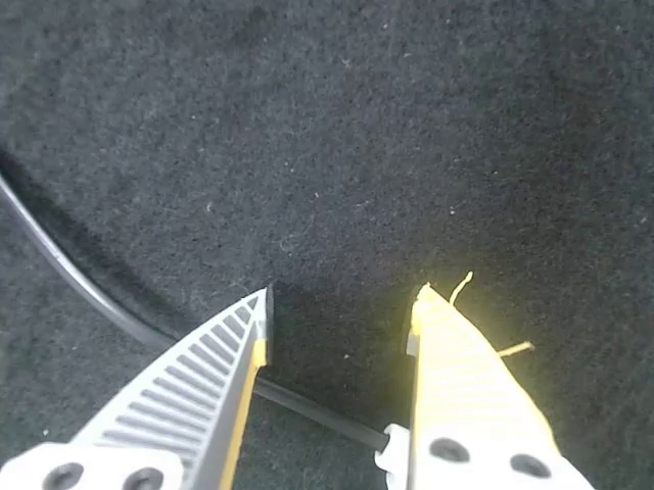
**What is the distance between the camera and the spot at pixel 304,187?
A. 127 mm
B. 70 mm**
A

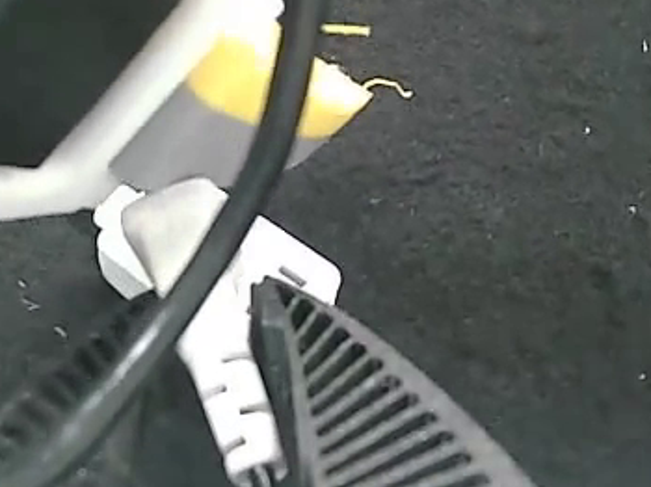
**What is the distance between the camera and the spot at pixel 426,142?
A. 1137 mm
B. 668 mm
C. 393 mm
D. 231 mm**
D

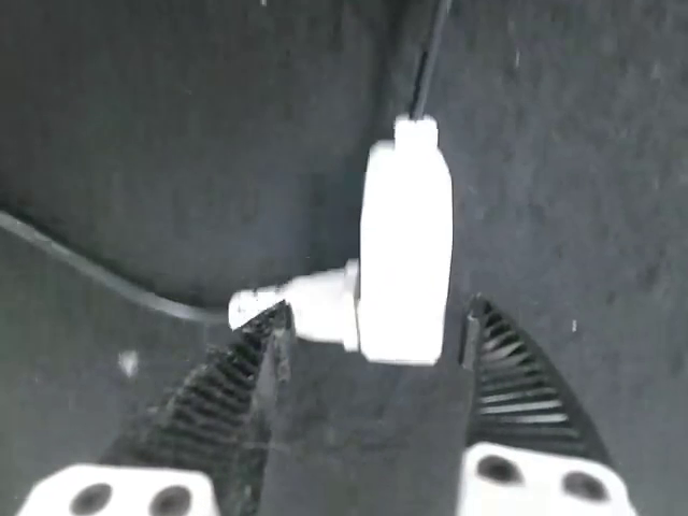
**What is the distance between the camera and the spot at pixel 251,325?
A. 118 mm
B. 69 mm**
A

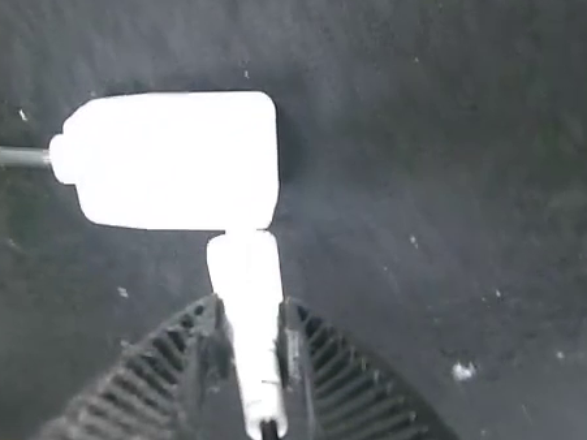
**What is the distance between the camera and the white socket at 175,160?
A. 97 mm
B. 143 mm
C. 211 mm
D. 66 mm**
B

